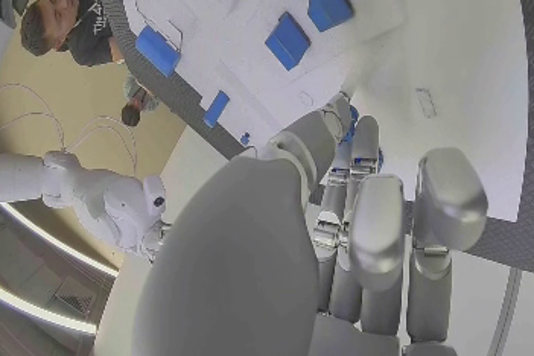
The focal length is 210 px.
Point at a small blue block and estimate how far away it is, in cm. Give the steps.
Pixel: (288, 43)
Endpoints: (275, 26), (301, 57)
Apparent size = sqrt((301 - 275)^2 + (57 - 26)^2) = 40 px
Actual size ≈ 2.0 cm
Depth = focal length * actual size / apparent size = 210 * 2.0 / 40 = 10.5 cm
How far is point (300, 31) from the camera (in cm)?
10.8
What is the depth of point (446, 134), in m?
0.11
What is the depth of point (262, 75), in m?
0.18
